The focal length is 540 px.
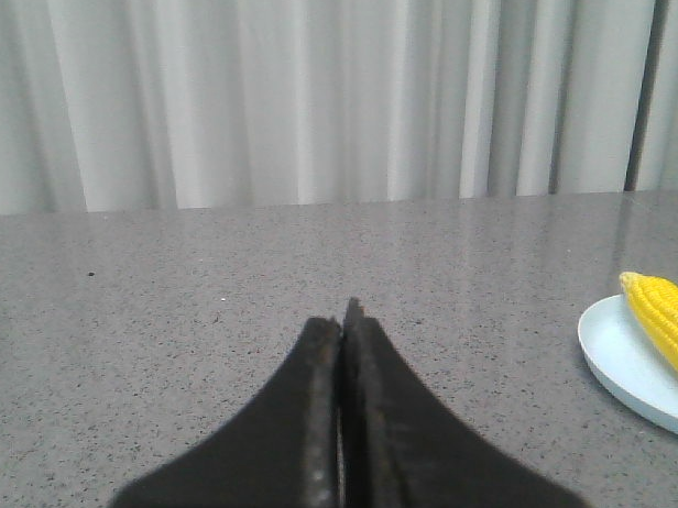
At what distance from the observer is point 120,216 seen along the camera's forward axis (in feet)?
2.512

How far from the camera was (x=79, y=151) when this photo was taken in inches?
28.89

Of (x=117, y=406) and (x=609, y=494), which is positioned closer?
(x=609, y=494)

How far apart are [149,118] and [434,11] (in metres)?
0.413

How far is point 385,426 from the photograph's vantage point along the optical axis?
0.248ft

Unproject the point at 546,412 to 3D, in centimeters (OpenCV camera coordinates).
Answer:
(14.0, 10.7, 37.0)

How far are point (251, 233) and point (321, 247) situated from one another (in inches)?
4.18

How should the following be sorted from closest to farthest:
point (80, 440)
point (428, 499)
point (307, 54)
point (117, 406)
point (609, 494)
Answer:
point (428, 499), point (609, 494), point (80, 440), point (117, 406), point (307, 54)

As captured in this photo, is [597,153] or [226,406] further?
[597,153]

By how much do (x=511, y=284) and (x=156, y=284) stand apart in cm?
36.2

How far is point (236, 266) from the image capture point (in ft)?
1.962

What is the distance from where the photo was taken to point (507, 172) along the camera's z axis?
79.9cm

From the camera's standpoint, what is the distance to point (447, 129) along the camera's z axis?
0.767 meters

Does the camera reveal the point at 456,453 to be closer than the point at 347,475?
Yes

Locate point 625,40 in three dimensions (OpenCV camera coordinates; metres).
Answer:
(0.381, -0.285, 0.709)

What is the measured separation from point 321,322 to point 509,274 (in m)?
0.480

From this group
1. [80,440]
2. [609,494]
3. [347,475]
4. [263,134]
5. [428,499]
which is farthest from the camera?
[263,134]

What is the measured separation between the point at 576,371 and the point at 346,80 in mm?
493

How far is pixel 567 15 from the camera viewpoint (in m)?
0.710

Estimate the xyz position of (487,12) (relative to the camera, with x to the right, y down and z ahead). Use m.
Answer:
(0.190, -0.311, 0.685)

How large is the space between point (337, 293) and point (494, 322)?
0.498 ft

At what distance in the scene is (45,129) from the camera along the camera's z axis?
2.461 ft

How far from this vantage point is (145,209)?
0.790 meters
